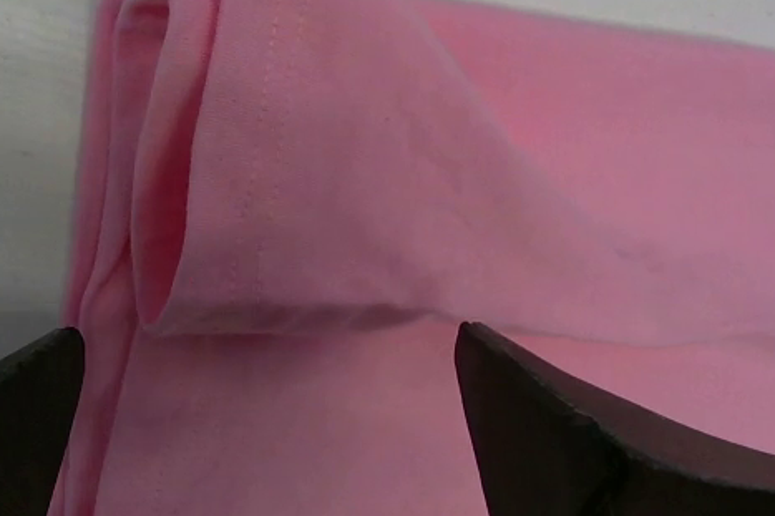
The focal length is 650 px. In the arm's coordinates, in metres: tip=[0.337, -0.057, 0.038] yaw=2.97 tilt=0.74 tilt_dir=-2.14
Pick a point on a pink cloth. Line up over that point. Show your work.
Pink cloth: pixel (337, 166)
Spot straight below the gripper: (261, 326)
Offset right in the picture ≈ 0.018 m
Offset up in the picture ≈ 0.039 m
Picture right, in the arm's axes = (cos(yaw), sin(yaw)) = (cos(2.97), sin(2.97)) = (-0.985, 0.171)
Picture up, in the arm's axes = (-sin(yaw), cos(yaw)) = (-0.171, -0.985)
Move = offset right × picture right + offset up × picture up = 0.018 × (-0.985, 0.171) + 0.039 × (-0.171, -0.985) = (-0.024, -0.035) m
Goal = tip + move = (0.337, -0.057) + (-0.024, -0.035) = (0.313, -0.092) m
Distance to move = √((-0.024)² + (-0.035)²) = 0.042 m
Lined up to begin with (within 0.02 m)? 0.042 ≥ 0.02, so no
